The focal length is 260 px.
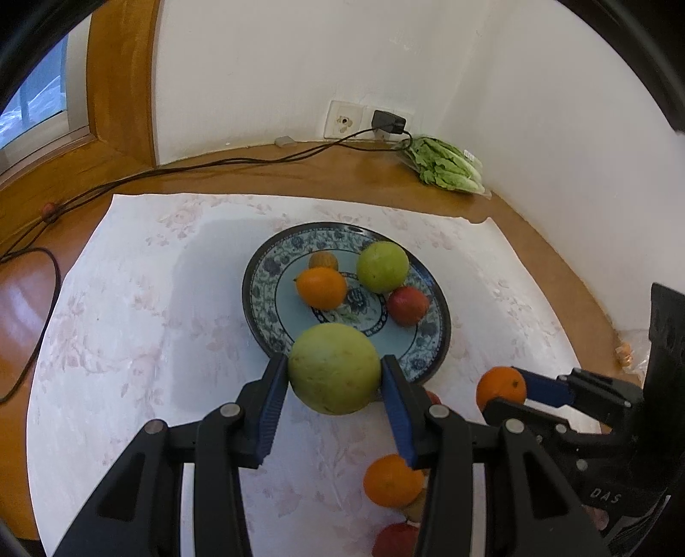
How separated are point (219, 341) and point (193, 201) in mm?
191

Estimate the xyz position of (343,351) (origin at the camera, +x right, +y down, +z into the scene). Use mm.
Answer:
(5, 24, 104)

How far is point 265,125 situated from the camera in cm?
38.9

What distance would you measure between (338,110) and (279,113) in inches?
4.99

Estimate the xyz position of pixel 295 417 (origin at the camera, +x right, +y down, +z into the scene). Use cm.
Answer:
(-2.3, 8.0, 15.4)

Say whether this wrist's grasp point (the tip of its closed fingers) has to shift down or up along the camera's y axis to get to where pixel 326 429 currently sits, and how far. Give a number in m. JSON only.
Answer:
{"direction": "down", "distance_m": 0.054}

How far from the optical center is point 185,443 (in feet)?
0.211

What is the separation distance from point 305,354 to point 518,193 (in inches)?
28.41

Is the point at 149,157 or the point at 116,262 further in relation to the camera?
the point at 149,157

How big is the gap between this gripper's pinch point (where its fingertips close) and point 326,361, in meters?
0.031

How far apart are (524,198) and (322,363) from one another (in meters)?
0.719

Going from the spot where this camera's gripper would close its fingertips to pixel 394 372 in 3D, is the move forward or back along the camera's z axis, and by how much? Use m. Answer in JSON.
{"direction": "back", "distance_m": 0.028}

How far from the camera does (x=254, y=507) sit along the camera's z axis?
110 mm

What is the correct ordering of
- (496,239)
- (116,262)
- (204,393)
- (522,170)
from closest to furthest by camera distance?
(204,393) → (116,262) → (496,239) → (522,170)

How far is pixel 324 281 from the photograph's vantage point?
190 millimetres

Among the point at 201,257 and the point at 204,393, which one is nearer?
the point at 204,393

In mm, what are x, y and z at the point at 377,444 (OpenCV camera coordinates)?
(30, 102, 153)

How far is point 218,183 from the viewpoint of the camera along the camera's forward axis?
1.027ft

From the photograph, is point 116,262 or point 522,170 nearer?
point 116,262

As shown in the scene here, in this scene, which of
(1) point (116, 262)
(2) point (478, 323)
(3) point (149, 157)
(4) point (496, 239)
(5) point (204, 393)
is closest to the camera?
(5) point (204, 393)

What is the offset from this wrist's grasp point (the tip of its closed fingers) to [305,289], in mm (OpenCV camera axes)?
(-19, -36, 60)

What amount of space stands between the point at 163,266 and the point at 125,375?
0.339 feet

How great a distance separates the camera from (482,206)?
1.577 feet

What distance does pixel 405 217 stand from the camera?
343mm

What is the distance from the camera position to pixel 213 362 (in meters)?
0.162

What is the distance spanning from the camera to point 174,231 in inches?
9.04

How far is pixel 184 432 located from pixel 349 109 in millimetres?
573
